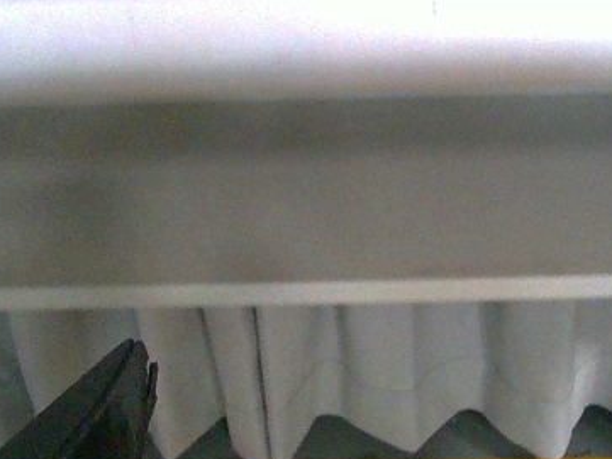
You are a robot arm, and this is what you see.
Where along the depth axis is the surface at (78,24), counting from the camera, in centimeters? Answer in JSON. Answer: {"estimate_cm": 20}
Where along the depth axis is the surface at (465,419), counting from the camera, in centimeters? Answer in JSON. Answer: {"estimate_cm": 91}
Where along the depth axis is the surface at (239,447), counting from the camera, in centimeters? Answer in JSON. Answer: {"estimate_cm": 85}
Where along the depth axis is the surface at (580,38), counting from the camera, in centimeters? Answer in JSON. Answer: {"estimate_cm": 20}
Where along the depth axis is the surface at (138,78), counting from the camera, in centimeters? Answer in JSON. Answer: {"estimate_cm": 21}
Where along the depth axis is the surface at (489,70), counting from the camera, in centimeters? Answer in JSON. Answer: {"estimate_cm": 20}
